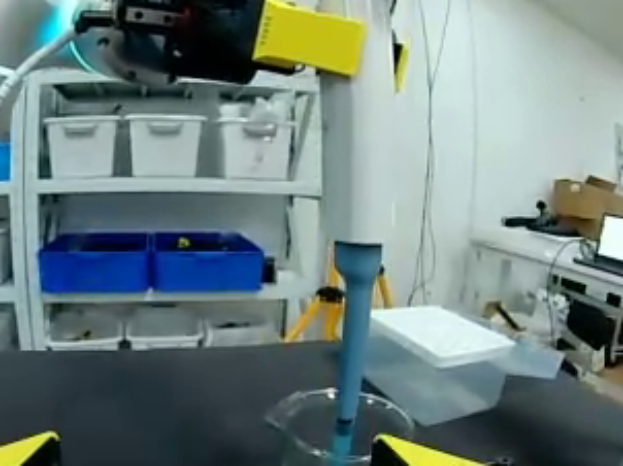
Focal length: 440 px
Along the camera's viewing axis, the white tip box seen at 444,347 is 34.3 centimeters out.
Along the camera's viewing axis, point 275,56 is 15.6 centimeters out.
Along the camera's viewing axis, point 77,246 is 173.0 centimeters out.
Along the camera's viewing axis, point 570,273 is 170.7 centimeters out.
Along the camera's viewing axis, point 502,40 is 271.3 centimeters out.
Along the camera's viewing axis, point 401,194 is 249.4 centimeters out.
